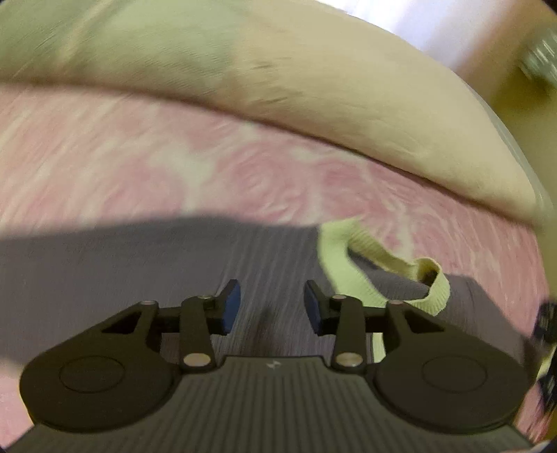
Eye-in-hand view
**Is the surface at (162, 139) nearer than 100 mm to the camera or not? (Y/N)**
N

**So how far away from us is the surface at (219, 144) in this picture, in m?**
0.313

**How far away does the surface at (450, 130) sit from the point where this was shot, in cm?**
39.6

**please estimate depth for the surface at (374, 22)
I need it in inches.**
39.9

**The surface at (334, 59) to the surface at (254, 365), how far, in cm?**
41.1

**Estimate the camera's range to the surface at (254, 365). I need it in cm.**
5.9

